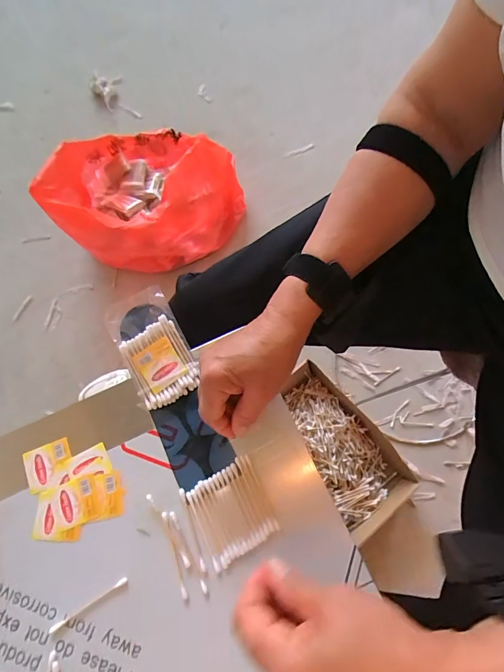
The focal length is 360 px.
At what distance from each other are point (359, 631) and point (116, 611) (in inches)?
8.74

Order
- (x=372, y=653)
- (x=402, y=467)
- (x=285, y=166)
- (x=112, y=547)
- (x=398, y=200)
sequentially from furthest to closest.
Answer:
(x=285, y=166) → (x=402, y=467) → (x=112, y=547) → (x=398, y=200) → (x=372, y=653)

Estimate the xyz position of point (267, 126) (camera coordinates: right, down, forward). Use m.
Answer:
(0.049, -0.673, 1.166)

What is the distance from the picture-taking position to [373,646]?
0.641 ft

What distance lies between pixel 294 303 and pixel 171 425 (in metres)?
0.171

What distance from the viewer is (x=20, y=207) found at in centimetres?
98.6

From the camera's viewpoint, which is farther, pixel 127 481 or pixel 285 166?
pixel 285 166

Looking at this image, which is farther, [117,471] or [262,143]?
[262,143]

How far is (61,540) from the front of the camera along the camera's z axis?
1.079ft

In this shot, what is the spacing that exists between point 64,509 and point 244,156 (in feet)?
3.057

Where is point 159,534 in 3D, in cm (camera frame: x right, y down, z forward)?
(-8.4, 18.0, 32.9)

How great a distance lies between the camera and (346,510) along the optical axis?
72.0 cm

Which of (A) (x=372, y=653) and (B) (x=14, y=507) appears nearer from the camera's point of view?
(A) (x=372, y=653)

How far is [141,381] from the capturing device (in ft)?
1.181

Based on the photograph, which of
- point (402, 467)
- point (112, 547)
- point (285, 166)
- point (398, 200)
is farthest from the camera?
point (285, 166)

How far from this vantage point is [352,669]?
191 mm

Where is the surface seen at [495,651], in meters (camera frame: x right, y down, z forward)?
(0.129, 0.167, 0.192)

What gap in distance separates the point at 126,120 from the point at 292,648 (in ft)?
4.162

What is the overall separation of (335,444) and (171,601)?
485mm

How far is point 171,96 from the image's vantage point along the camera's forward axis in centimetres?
101.1

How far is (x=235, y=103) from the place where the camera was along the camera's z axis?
1068mm

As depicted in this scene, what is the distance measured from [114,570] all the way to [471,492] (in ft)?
1.231

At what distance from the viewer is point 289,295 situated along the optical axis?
12.00 inches
